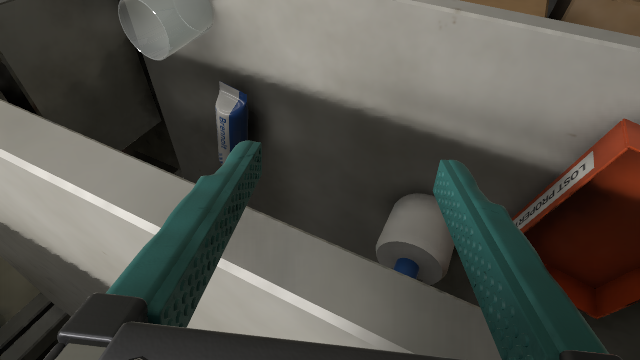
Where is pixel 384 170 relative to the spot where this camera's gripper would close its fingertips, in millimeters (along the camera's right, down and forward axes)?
(87, -9, 390)

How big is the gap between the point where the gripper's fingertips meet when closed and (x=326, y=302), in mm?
61

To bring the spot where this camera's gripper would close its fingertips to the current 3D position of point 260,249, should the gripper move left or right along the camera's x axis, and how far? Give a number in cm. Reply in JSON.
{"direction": "left", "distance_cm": 4.0}

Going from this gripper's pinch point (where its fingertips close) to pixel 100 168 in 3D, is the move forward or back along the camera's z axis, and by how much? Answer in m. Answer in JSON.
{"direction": "forward", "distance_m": 0.027}

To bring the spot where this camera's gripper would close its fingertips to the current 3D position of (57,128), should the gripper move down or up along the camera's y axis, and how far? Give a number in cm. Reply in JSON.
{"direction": "up", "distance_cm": 2.5}

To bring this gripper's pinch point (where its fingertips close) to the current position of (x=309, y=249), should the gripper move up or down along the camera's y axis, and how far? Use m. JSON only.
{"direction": "down", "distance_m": 0.038}

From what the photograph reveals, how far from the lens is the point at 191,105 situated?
0.67 meters

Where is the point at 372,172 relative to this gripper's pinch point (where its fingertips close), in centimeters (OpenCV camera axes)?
(7.0, -0.6, 40.4)

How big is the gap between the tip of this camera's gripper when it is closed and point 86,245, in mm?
197

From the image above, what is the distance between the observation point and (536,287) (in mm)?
91

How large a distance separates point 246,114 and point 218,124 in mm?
49

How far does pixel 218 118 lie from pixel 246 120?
0.148 feet

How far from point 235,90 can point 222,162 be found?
0.15 metres

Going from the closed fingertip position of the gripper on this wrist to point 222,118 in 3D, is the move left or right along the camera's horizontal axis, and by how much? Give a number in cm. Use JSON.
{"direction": "left", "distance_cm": 16.7}

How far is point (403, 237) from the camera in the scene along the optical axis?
0.49m

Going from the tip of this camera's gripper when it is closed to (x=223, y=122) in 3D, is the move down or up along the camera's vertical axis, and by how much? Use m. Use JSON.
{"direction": "up", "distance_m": 0.086}

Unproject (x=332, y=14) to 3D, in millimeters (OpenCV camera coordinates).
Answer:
(15, -199, 432)

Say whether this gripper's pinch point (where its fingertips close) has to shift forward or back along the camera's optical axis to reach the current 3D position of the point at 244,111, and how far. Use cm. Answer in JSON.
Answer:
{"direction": "forward", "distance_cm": 40.5}

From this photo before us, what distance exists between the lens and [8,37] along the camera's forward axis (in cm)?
51.8

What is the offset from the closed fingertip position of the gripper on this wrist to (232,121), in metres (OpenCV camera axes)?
(-0.152, -0.087, 0.404)
